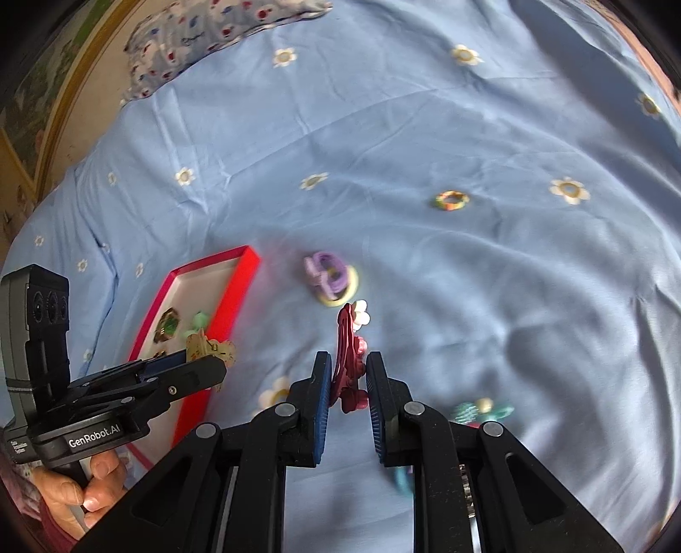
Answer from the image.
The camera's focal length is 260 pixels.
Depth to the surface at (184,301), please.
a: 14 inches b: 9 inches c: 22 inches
a
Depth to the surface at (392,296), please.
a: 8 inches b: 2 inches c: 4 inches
a
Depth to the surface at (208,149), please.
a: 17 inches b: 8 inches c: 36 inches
a
